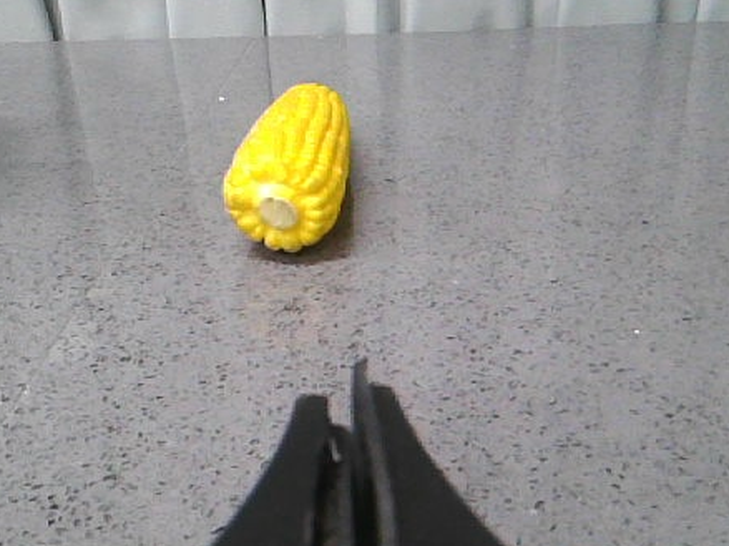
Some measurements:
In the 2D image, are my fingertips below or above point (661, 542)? above
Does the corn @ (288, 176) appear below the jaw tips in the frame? nope
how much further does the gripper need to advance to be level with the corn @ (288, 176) 224 mm
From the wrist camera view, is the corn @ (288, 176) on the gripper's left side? yep
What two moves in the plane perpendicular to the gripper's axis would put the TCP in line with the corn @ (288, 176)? left 23 mm, down 26 mm
